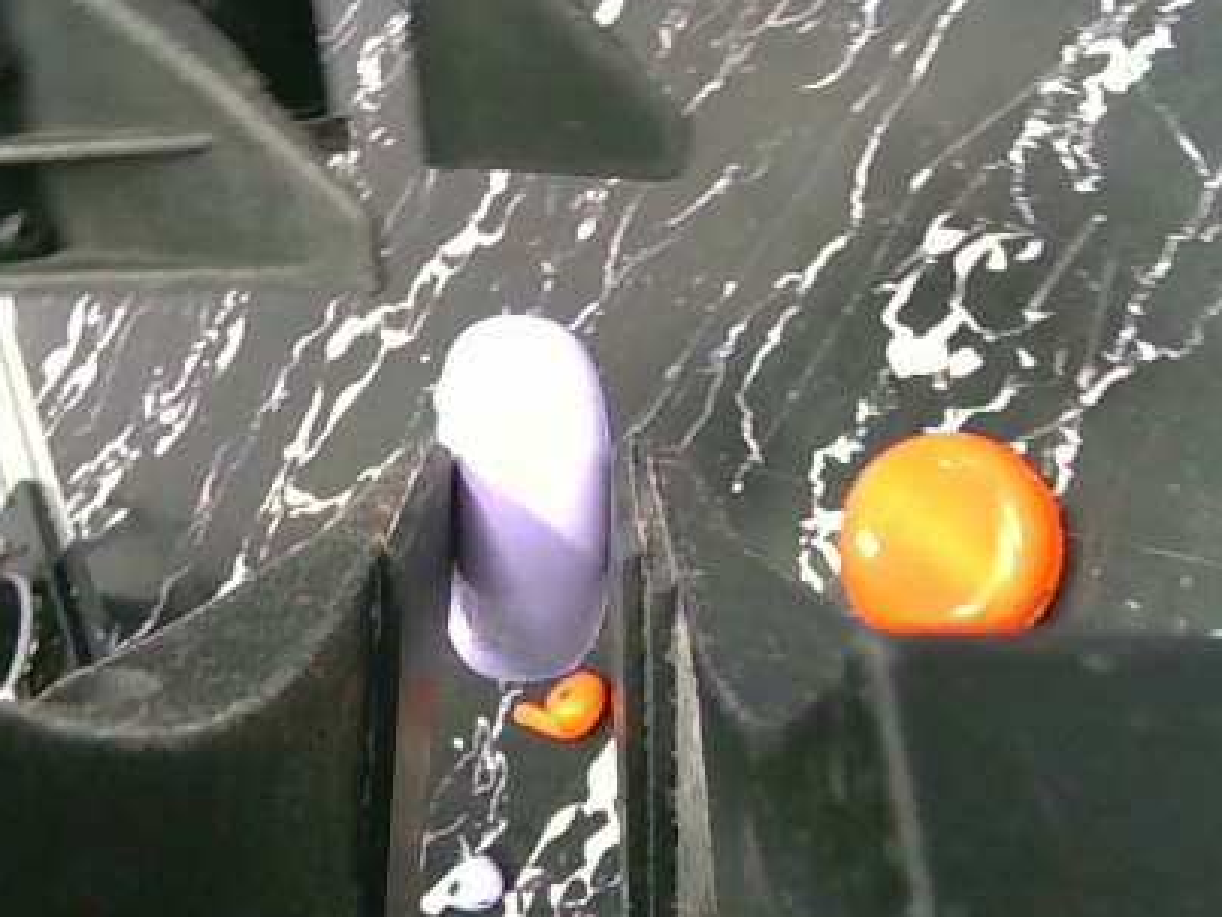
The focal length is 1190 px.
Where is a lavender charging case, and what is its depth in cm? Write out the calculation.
Location: (524, 452)
Endpoints: (514, 314), (539, 680)
Span in pixels = √((539 − 514)² + (680 − 314)²) = 367 px
True span ≈ 4.7 cm
Distance = focal length × true span / span in pixels = 1190 × 4.7 / 367 = 15.2 cm
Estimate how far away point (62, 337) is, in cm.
67.4
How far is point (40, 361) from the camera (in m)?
0.683
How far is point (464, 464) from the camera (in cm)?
14.5
